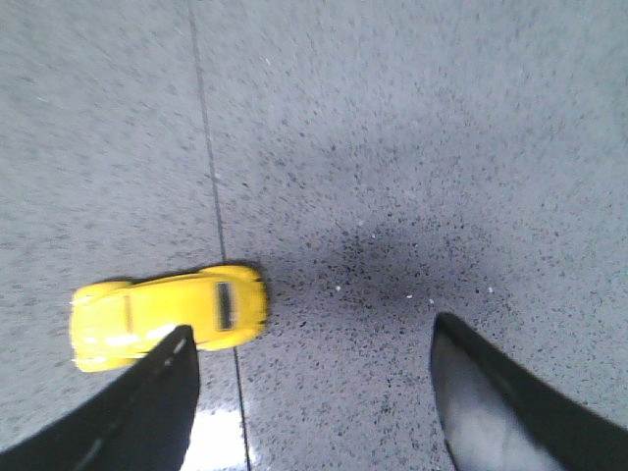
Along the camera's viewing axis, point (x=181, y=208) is 29.6 cm out.
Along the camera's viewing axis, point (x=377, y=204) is 30.9 cm out.
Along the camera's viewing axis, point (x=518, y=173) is 32.3 cm out.
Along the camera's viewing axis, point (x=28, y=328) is 27.6 cm out.
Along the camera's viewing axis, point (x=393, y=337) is 29.5 cm out.
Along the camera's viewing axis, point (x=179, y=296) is 26.6 cm out.
